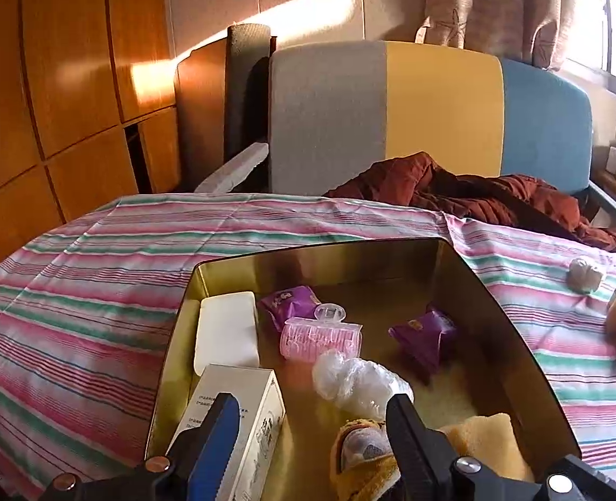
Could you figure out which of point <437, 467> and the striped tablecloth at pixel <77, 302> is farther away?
I'd go with the striped tablecloth at pixel <77, 302>.
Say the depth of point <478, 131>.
Roughly 0.903 m from the viewpoint.
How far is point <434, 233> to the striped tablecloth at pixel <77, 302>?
roughly 0.530 m
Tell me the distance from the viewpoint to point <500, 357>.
Roughly 0.242 m.
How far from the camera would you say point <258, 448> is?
0.172 m from the camera.
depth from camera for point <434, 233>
It's 0.468 m away.
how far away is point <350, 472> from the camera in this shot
0.145 m.
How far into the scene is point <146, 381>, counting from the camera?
About 0.268 m.
